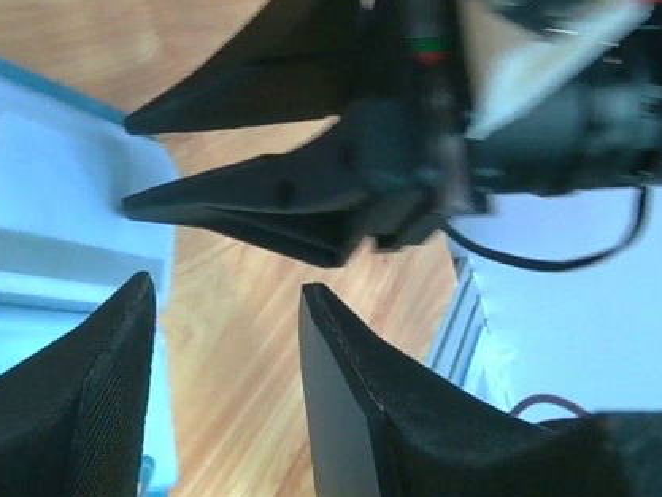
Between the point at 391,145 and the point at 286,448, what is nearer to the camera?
the point at 391,145

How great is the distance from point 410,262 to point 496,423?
0.51 metres

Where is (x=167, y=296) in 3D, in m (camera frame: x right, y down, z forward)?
(-0.065, 0.019, 0.265)

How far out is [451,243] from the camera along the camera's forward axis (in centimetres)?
73.3

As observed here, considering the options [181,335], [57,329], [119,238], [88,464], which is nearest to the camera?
[88,464]

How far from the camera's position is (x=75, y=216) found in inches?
8.59

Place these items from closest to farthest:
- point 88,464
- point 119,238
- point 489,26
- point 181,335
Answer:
point 88,464
point 489,26
point 119,238
point 181,335

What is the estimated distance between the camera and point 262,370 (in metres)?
0.35

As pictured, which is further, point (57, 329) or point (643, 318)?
point (643, 318)

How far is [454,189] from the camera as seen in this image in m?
0.16

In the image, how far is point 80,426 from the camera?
0.238 ft

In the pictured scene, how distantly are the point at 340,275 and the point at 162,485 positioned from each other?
0.22 meters

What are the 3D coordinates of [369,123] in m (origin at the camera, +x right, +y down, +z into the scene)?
(0.008, -0.030, 0.164)

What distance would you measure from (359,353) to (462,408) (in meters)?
0.02

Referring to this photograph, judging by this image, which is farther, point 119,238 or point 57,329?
point 119,238

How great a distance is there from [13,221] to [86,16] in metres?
0.11

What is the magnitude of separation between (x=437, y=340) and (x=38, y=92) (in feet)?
1.51

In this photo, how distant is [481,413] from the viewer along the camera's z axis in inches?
3.26

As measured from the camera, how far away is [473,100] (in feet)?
0.54

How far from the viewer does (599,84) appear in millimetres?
186

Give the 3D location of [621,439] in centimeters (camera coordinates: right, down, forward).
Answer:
(1.4, 0.9, 3.6)

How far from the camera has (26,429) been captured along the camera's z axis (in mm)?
66

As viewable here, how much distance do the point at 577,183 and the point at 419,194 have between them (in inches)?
2.26
